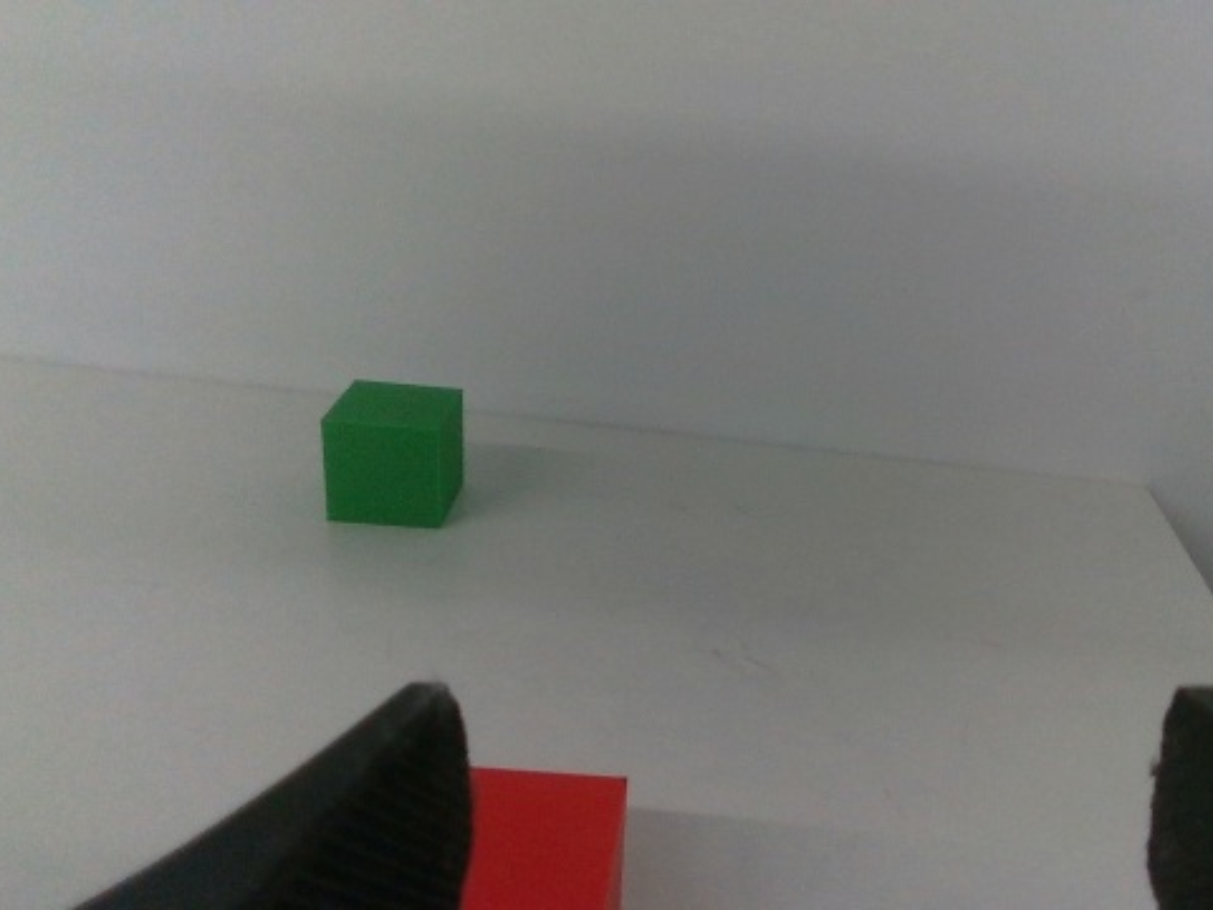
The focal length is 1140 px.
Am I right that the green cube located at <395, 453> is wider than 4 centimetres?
yes
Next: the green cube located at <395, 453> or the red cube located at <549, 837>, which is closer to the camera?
Looks like the red cube.
